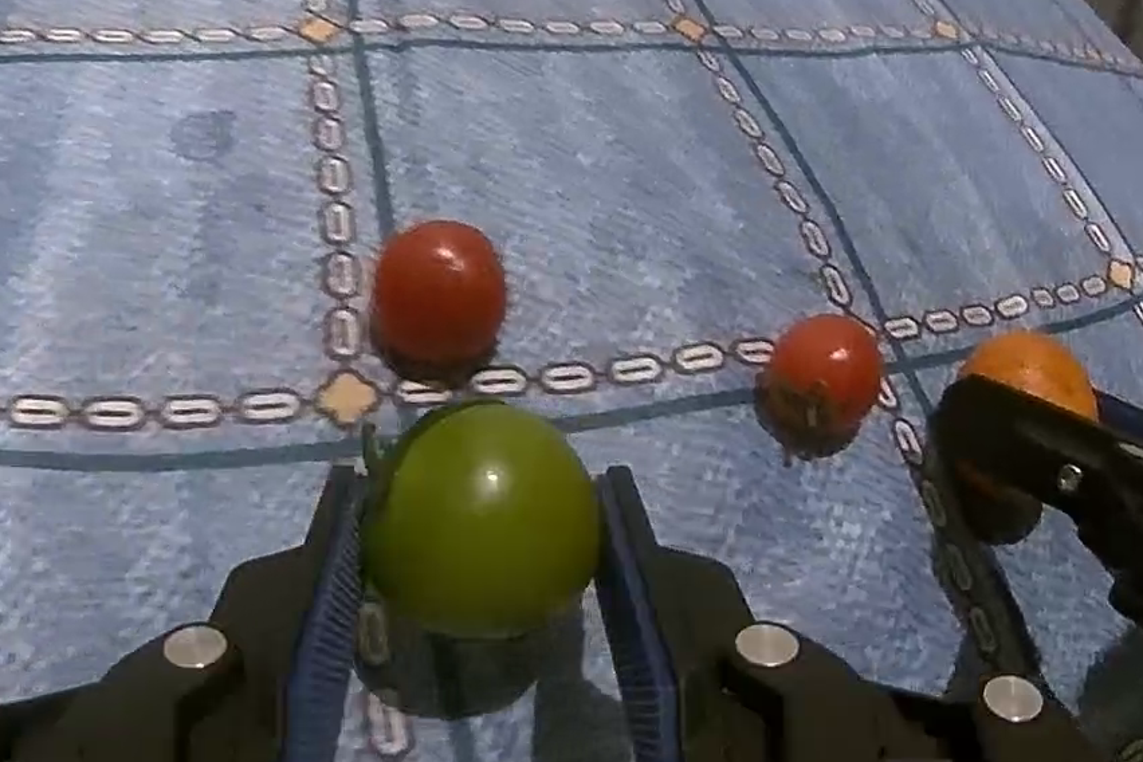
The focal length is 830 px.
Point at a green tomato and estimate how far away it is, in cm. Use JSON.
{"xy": [479, 518], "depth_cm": 10.3}
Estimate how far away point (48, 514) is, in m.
0.136
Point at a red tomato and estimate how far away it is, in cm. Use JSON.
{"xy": [821, 378], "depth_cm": 16.2}
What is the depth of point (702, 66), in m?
0.260
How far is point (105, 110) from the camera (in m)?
0.207
